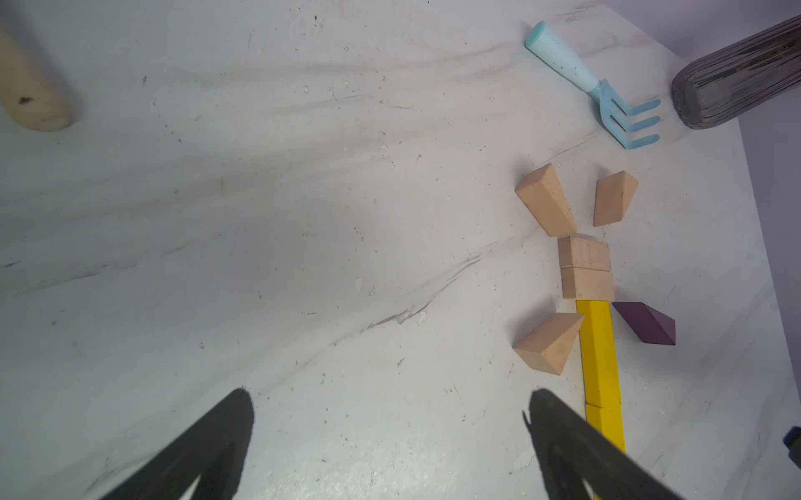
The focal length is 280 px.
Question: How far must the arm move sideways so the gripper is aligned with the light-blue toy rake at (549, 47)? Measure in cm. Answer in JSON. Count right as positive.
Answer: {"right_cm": 17.5}

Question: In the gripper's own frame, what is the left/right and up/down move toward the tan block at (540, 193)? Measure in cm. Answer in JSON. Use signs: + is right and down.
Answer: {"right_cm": 13.7, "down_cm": -1.1}

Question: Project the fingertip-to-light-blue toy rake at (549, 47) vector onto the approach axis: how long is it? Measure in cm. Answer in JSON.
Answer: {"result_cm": 31.4}

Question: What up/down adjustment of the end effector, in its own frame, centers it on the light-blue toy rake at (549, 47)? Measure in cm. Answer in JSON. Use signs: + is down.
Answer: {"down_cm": -13.2}

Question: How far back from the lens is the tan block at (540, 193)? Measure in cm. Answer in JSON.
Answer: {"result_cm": 26.3}

